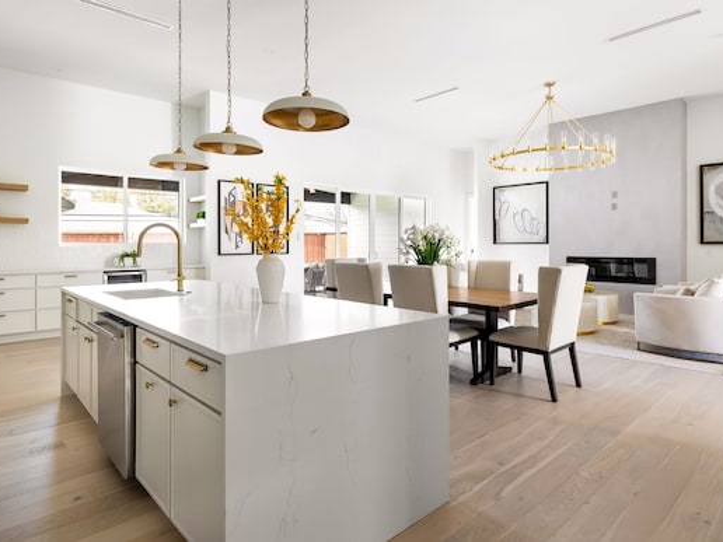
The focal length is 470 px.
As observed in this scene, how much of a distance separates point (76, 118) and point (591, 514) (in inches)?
254

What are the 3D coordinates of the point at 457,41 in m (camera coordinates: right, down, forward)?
(0.93, -2.23, 4.52)

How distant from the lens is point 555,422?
2.82m

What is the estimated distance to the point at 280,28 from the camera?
434cm

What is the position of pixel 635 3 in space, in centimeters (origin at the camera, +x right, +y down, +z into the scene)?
(226, -220, 378)

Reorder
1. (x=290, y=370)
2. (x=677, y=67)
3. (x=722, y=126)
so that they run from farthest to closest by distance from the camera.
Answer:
(x=722, y=126) → (x=677, y=67) → (x=290, y=370)

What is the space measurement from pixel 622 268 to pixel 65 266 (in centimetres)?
750

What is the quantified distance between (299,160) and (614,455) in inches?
227

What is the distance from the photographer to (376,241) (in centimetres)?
837

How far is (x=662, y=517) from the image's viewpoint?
1.82 meters

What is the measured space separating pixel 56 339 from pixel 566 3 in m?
6.12

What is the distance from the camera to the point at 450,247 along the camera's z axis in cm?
436

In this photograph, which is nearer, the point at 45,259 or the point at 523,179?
the point at 45,259

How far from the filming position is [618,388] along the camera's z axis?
136 inches

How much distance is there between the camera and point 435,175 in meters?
9.15

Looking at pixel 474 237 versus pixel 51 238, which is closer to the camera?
pixel 51 238

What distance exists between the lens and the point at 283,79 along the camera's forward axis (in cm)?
568

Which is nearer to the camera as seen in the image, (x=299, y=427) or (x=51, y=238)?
(x=299, y=427)

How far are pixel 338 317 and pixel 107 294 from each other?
1.60 meters

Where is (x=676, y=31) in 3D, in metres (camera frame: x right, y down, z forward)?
(2.94, -2.24, 4.27)

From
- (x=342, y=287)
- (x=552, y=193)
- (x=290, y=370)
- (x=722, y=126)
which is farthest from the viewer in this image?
(x=552, y=193)

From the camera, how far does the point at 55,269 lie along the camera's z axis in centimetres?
540

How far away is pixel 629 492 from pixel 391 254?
6.78 meters
